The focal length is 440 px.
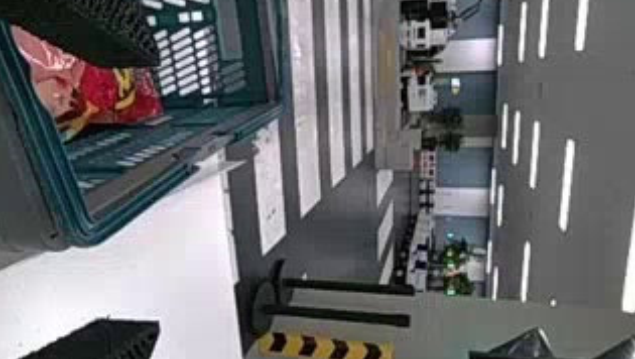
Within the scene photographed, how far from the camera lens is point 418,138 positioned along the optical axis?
26.754 ft

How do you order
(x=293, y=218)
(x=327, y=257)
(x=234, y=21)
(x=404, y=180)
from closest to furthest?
(x=234, y=21), (x=293, y=218), (x=327, y=257), (x=404, y=180)

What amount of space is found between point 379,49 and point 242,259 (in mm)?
5164

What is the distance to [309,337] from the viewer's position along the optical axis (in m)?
2.553

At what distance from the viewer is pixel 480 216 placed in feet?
46.852

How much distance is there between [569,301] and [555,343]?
3.786m

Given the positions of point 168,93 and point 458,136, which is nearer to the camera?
point 168,93

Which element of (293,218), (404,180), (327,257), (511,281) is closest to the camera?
(293,218)

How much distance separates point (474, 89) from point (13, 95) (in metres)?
14.627

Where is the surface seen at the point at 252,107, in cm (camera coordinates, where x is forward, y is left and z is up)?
(43.6, 6.4, 7.1)

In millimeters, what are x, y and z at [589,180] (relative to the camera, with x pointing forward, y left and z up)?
(4993, -3150, -13)

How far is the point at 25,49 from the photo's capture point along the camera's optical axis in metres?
0.274

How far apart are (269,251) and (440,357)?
1187 millimetres

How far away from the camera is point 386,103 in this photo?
7008 millimetres

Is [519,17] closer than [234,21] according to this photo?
No

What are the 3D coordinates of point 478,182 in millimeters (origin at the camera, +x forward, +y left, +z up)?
(14208, -5266, -106)

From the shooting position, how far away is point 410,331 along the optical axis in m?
2.607

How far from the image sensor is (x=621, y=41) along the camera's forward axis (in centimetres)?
423.4

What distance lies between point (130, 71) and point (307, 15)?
325.0cm

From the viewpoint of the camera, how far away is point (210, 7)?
0.434 metres

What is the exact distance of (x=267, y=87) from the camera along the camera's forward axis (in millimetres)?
443

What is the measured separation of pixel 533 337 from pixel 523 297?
24.878ft

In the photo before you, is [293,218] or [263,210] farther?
[293,218]
